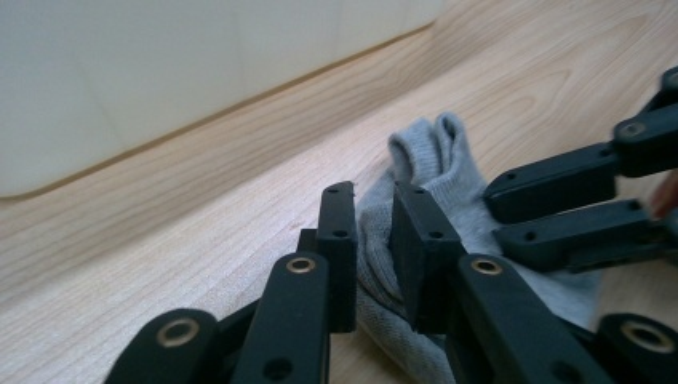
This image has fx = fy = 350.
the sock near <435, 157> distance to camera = 117 mm
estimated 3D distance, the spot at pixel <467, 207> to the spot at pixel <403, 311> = 43 mm
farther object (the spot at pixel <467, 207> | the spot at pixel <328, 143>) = the spot at pixel <328, 143>
